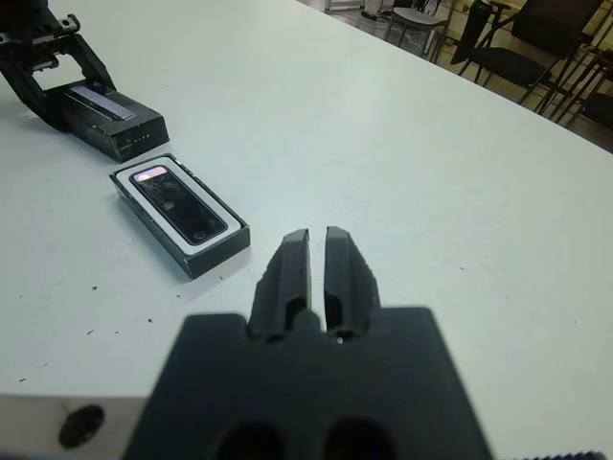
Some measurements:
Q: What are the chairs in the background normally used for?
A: Sitting on
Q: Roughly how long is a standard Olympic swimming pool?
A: A standard Olympic swimming pool is 50 metres long.
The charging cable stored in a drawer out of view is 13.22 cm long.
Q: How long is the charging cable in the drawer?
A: 13.22 cm
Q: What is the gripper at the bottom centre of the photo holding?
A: It isn't holding anything.
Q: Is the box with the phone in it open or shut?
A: It is open, with the phone showing.
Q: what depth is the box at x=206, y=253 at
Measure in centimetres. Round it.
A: Somewhere near 19 centimetres.
